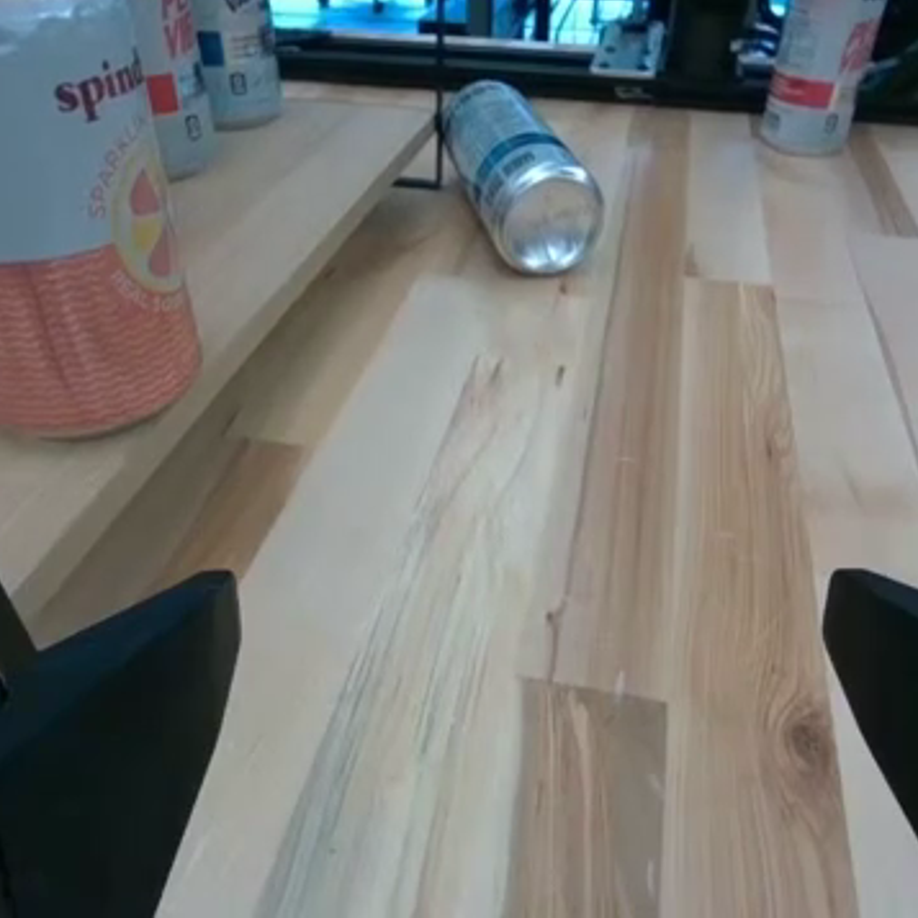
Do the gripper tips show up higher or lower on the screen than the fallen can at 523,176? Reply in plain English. The gripper tips are lower in the picture.
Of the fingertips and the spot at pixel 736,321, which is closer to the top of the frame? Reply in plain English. The spot at pixel 736,321 is nearer the top of the frame than the fingertips.
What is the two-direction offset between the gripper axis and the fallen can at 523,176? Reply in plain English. To line the gripper up with the fallen can at 523,176 in its own frame, it should move 2.1 centimeters right and 5.0 centimeters up.
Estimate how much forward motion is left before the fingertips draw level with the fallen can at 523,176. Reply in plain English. Moving straight along its axis, the tool tip reaches the level of the fallen can at 523,176 after 33.8 centimeters.
